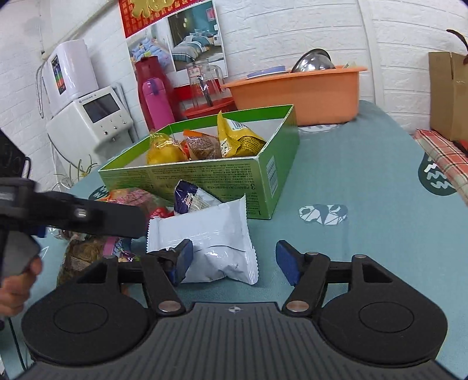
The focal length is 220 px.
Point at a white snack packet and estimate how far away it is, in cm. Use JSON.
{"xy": [213, 237], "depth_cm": 14.1}
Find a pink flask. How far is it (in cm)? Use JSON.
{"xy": [158, 105], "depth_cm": 52.9}
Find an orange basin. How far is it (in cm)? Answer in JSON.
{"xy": [304, 93], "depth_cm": 35.7}
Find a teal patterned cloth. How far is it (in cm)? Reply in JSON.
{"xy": [365, 181], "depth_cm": 21.5}
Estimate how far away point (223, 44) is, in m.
0.557
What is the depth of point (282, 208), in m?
0.217
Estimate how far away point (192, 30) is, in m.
0.535
